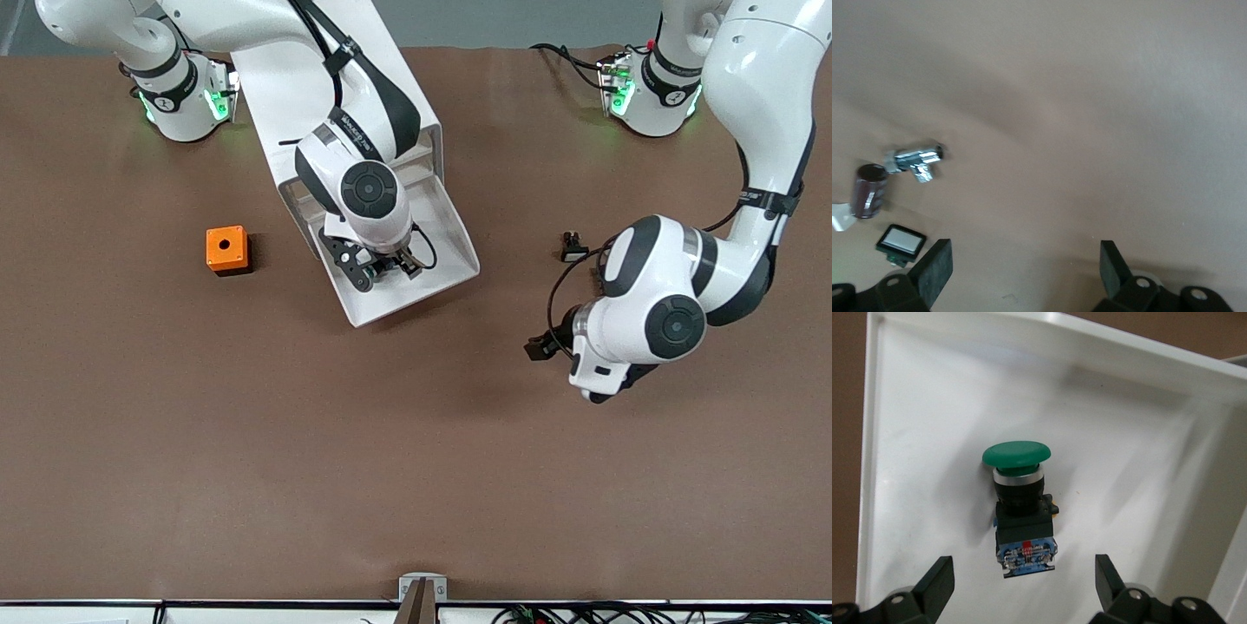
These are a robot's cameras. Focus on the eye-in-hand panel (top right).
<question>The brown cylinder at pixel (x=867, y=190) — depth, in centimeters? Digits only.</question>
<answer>26.9</answer>
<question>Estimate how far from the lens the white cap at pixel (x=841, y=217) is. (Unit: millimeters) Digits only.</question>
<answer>303</answer>
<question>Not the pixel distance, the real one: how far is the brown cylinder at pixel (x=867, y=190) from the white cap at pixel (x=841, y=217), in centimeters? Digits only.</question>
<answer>7.6</answer>
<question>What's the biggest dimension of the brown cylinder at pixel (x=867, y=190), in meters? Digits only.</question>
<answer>0.066</answer>
